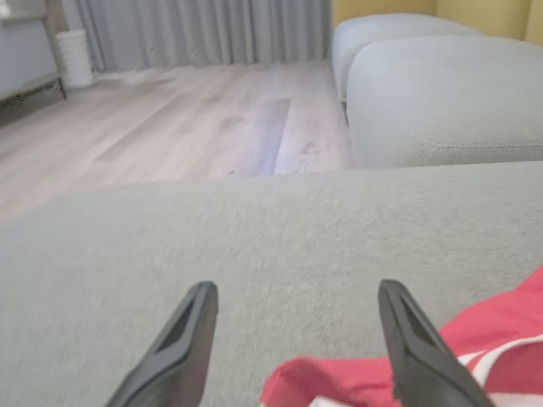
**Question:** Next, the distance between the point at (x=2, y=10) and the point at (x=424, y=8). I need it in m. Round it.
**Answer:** 2.4m

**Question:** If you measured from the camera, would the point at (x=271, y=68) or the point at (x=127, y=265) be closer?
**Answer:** the point at (x=127, y=265)

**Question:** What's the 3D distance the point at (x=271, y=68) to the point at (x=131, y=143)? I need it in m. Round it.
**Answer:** 1.7m

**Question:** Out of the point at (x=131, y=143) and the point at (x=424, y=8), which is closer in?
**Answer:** the point at (x=131, y=143)

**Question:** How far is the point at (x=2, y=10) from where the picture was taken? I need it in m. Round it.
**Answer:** 2.5m

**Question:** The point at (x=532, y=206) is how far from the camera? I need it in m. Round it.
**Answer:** 0.3m

